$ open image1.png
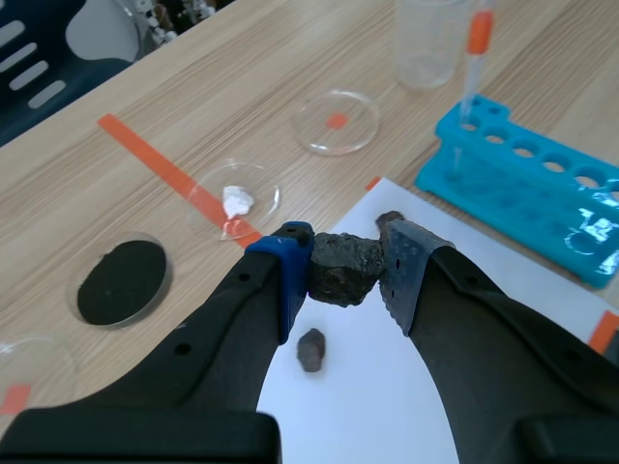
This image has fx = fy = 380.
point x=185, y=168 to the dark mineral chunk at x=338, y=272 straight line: 30.1 centimeters
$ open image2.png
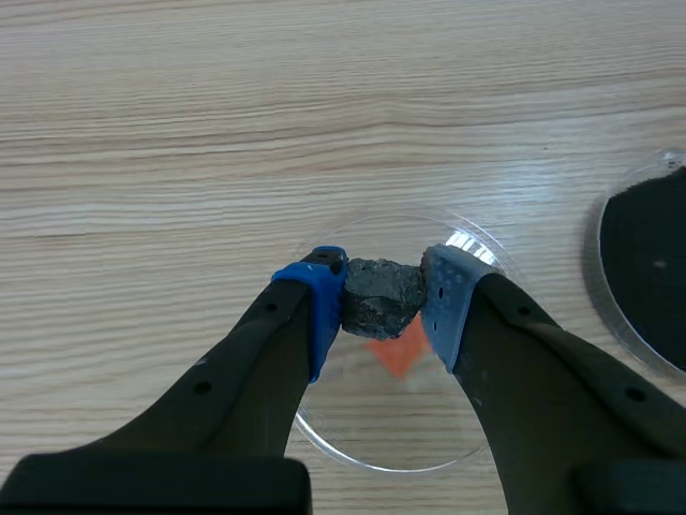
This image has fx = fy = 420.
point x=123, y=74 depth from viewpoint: 19.2 centimeters
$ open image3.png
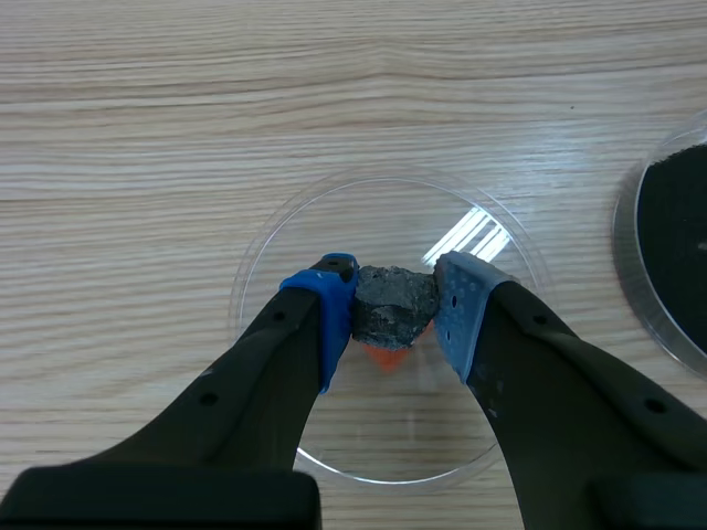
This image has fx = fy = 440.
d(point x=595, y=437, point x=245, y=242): 10.8 centimeters
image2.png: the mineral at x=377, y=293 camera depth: 13.6 centimeters
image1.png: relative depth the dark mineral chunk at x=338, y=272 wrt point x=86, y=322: -16.9 centimeters
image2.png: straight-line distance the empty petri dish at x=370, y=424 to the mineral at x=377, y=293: 4.6 centimeters
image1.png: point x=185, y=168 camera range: 39.1 centimeters
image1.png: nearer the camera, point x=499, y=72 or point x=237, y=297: Point x=237, y=297
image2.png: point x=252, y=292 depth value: 16.0 centimeters
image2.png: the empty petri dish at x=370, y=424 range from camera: 14.4 centimeters
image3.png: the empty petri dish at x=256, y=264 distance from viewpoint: 13.8 centimeters
